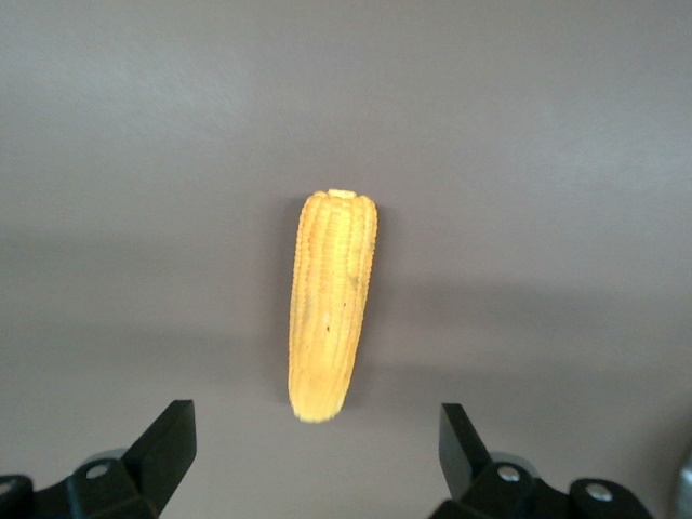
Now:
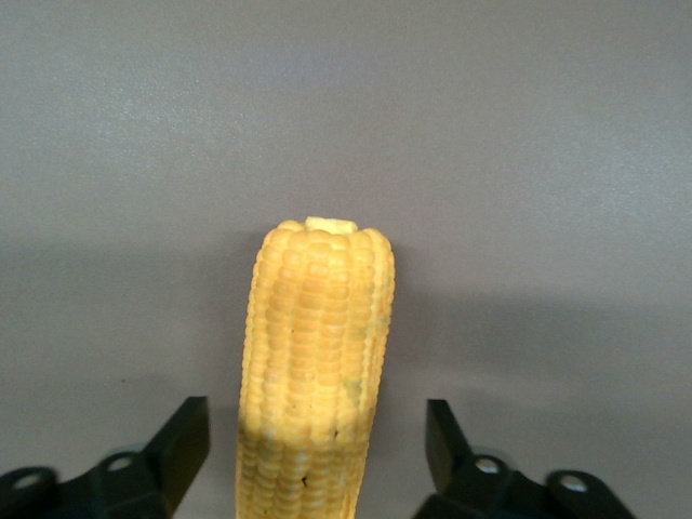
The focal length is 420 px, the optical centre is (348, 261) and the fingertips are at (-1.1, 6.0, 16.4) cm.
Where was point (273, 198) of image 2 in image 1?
[306, 177]
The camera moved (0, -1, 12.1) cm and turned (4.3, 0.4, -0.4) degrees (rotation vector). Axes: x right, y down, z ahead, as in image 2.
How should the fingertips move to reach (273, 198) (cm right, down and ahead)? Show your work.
Same point in image 1: (306, 177)
Lens distortion: small
Without the rotation = (306, 177) rotated by (-4.3, -0.4, 0.4) degrees = (304, 209)
Disparity in x = 304 - 273 = 31 px
Pixels from centre = 304 - 348 = -44 px
Depth = (focal length · move right - pixels from centre · move ahead) / disparity = (420 · 0 - (-44) · 12.1) / 31 = (0 - (-532.4)) / 31 = 532.4 / 31 = 17.2 cm
Right of the camera = (x - centre x) · depth / focal length = (273 - 348) · 17.2 / 420 = -3.1 cm
Down from the camera = (y - centre y) · depth / focal length = (198 - 261) · 17.2 / 420 = -2.6 cm
From the fingertips = (right, down, depth) - fingertips = (-3.1, -2.6, 17.2) - (-1.1, 6.0, 16.4) = (-2.0, -8.6, 0.8) cm
Between the fingers? no
